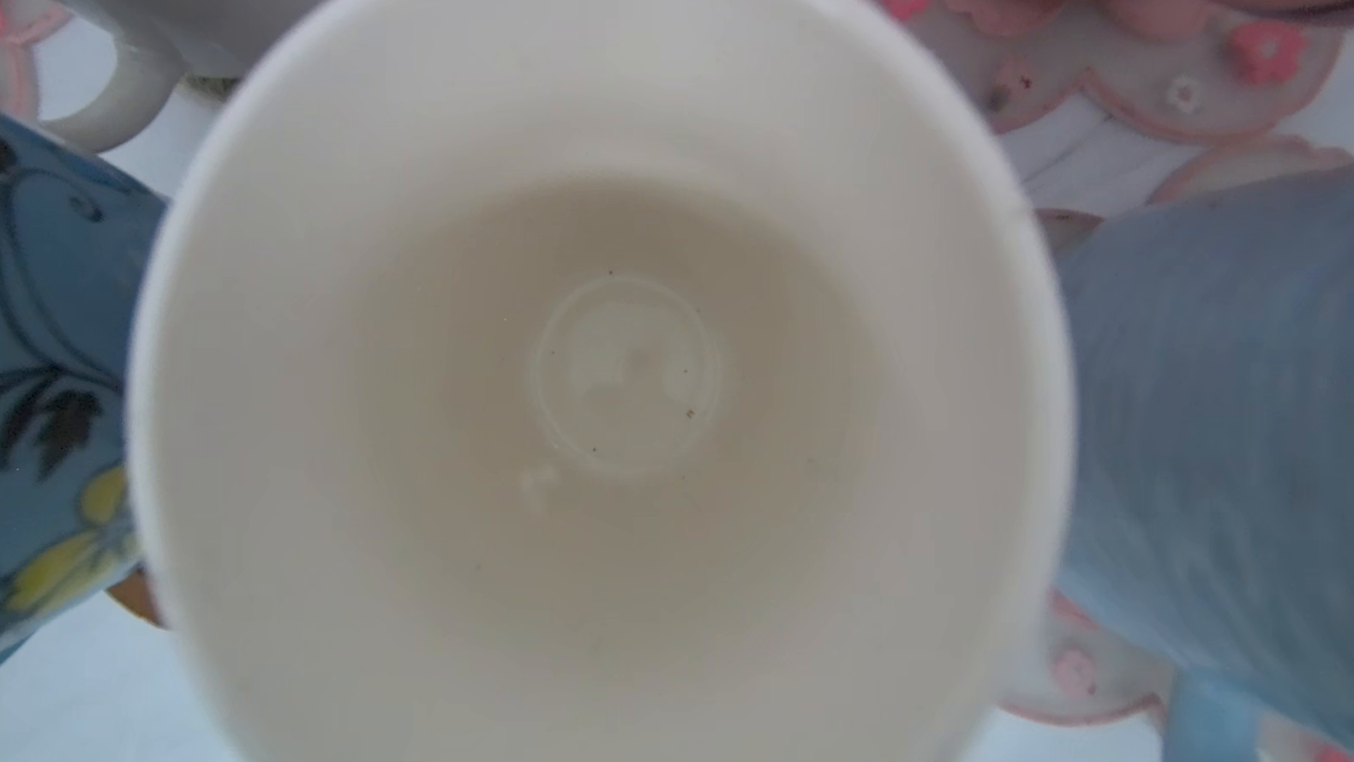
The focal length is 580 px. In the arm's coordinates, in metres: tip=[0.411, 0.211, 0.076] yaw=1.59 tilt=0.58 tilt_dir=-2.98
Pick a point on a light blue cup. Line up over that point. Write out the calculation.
Light blue cup: at (1264, 303)
Spot straight below the gripper: (626, 540)
Gap right in the image ~ 0.100 m
Gap up in the image ~ 0.049 m
Image right, in the arm's axes = (cos(yaw), sin(yaw)) = (cos(1.59), sin(1.59)) = (-0.019, 1.000)
Image up, in the arm's axes = (-sin(yaw), cos(yaw)) = (-1.000, -0.019)
Move = gap right * image right + gap up * image up = 0.100 * (-0.019, 1.000) + 0.049 * (-1.000, -0.019) = (-0.051, 0.099) m
Target = tip + move = (0.411, 0.211) + (-0.051, 0.099) = (0.360, 0.310) m
Distance to move = sqrt((-0.051)**2 + 0.099**2) = 0.111 m
Lined up to begin with (within 0.02 m)? 0.111 >= 0.02, so no
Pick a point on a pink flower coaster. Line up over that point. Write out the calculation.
Pink flower coaster: at (1195, 71)
Spot straight below the gripper: (626, 540)
Gap right in the image ~ 0.150 m
Gap up in the image ~ 0.113 m
Image right, in the arm's axes = (cos(yaw), sin(yaw)) = (cos(1.59), sin(1.59)) = (-0.019, 1.000)
Image up, in the arm's axes = (-sin(yaw), cos(yaw)) = (-1.000, -0.019)
Move = gap right * image right + gap up * image up = 0.150 * (-0.019, 1.000) + 0.113 * (-1.000, -0.019) = (-0.116, 0.148) m
Target = tip + move = (0.411, 0.211) + (-0.116, 0.148) = (0.295, 0.359) m
Distance to move = sqrt((-0.116)**2 + 0.148**2) = 0.188 m
Lined up to begin with (within 0.02 m)? 0.188 >= 0.02, so no
